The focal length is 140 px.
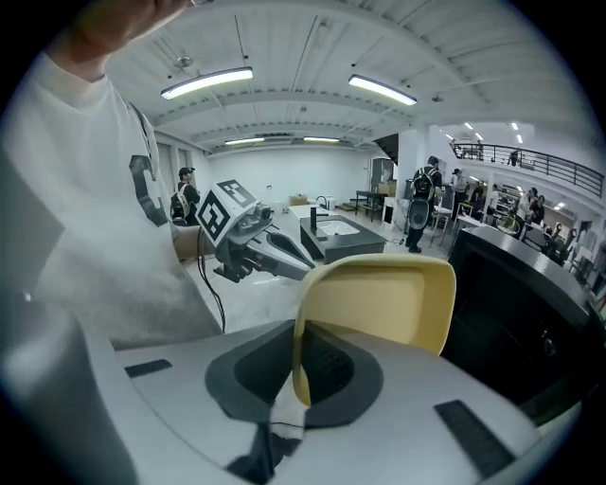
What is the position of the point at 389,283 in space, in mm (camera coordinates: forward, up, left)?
(124, -36, -86)

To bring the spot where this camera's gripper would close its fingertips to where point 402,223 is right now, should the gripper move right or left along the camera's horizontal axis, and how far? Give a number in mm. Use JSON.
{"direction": "right", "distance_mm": 2567}

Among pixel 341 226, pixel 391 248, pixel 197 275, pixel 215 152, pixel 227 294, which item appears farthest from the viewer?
pixel 215 152

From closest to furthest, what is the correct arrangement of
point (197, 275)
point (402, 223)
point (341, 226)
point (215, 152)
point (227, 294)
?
point (341, 226) < point (227, 294) < point (197, 275) < point (402, 223) < point (215, 152)

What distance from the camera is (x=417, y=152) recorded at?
2.44 meters

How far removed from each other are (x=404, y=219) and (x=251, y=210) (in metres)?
3.96

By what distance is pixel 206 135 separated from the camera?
284.4 centimetres

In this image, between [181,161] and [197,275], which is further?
[181,161]

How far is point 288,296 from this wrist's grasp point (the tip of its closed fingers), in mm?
1561

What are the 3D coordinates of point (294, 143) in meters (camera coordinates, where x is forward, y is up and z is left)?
(4.197, 3.461, 0.231)

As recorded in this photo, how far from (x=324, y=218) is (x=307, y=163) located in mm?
4160

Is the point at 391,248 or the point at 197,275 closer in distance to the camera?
the point at 197,275

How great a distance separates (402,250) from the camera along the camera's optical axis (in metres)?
2.48

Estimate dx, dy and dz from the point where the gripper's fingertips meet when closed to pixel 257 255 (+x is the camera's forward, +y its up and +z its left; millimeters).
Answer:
(101, 40, 58)

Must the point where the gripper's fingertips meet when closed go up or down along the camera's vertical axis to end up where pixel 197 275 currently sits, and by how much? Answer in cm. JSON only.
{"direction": "down", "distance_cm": 39.3}

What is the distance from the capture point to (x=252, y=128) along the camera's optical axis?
3132mm

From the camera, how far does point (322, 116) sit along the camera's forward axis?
284.4 centimetres

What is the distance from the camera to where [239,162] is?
13.920 ft

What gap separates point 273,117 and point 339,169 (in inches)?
117.29

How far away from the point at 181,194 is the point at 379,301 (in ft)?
8.27

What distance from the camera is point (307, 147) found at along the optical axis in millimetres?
4370

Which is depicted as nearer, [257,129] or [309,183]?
[257,129]

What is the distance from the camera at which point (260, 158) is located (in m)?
4.34

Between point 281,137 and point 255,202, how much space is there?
489.4cm

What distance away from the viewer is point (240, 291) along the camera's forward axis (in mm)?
1666

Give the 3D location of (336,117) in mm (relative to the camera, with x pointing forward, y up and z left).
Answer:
(2856, 3264, -903)

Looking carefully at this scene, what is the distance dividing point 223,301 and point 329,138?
509.7 cm
